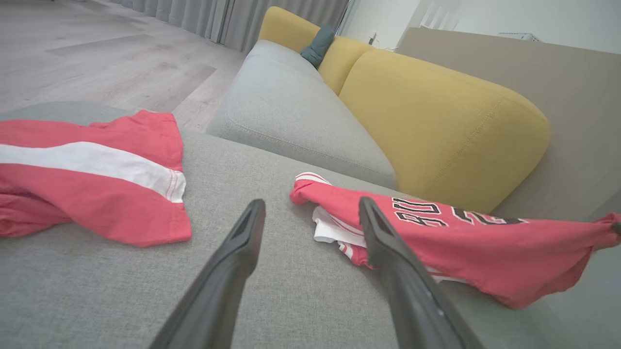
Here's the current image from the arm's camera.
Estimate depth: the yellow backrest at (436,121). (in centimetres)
70.1 cm
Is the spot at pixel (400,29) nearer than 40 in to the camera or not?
no
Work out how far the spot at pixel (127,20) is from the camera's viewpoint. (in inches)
87.6 in
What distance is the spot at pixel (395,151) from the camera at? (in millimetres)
837 mm
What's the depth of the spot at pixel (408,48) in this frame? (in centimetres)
153.9 cm
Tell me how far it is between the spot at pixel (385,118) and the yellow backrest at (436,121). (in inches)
11.3 in
